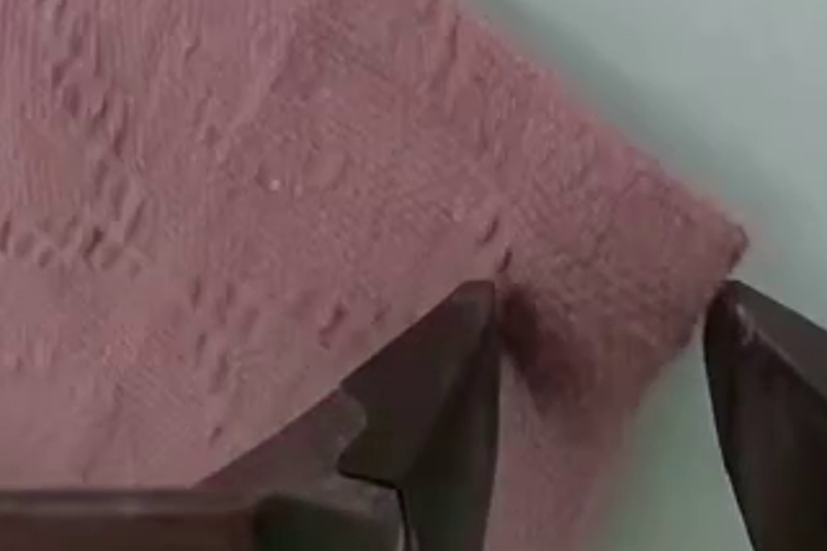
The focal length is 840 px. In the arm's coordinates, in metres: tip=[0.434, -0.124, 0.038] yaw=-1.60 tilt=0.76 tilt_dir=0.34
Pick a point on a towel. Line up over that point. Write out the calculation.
Towel: at (132, 222)
Going straight down, the gripper lands at: (608, 328)
Offset right in the picture ≈ -0.076 m
Offset up in the picture ≈ 0.020 m
Picture right, in the arm's axes = (cos(yaw), sin(yaw)) = (cos(-1.60), sin(-1.60)) = (-0.029, -1.000)
Picture up, in the arm's axes = (-sin(yaw), cos(yaw)) = (1.000, -0.029)
Move = offset right * picture right + offset up * picture up = -0.076 * (-0.029, -1.000) + 0.020 * (1.000, -0.029) = (0.022, 0.075) m
Goal = tip + move = (0.434, -0.124) + (0.022, 0.075) = (0.456, -0.049) m
Distance to move = sqrt(0.022^2 + 0.075^2) = 0.078 m
Already lined up (within 0.02 m)? 0.078 >= 0.02, so no
